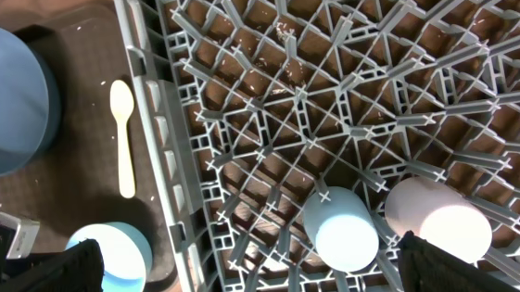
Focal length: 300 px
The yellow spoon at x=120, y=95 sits 40.6 centimeters from the camera.
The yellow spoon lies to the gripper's left.
